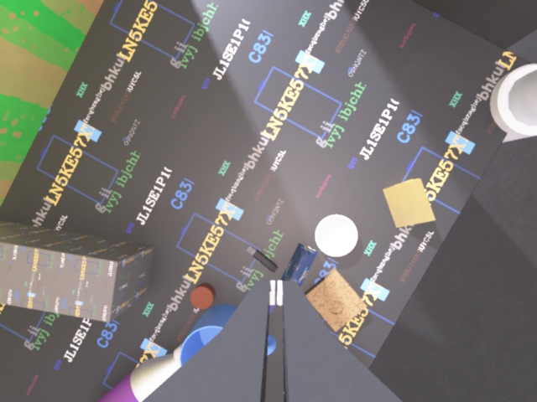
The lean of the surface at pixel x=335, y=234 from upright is 90°.
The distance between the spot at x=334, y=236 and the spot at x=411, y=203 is 109 mm.
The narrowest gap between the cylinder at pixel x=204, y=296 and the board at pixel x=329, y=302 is 123 mm.
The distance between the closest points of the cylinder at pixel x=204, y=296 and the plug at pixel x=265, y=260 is 71 mm.
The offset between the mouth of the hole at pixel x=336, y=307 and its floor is 4 mm.
